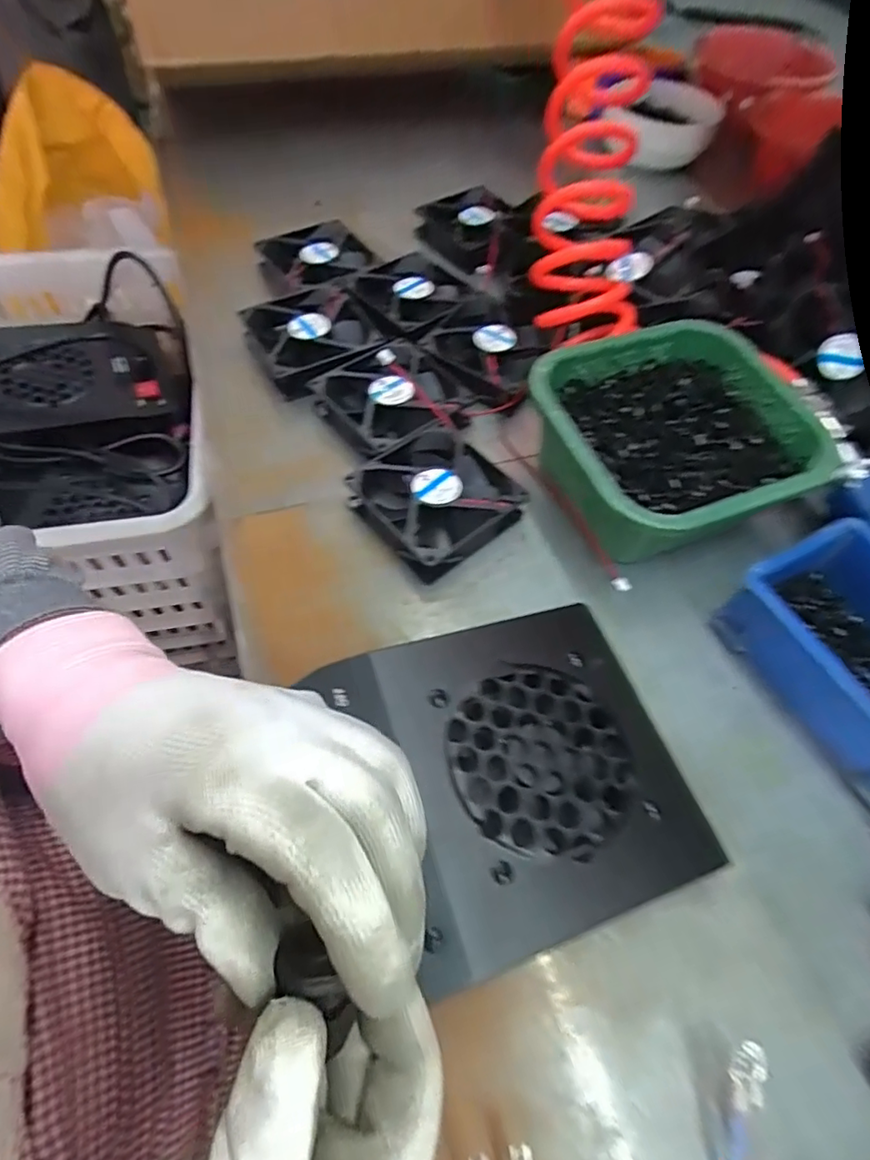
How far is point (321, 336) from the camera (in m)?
0.462
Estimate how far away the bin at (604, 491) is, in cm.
39.5
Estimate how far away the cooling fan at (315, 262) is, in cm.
53.7
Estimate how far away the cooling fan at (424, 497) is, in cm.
39.1
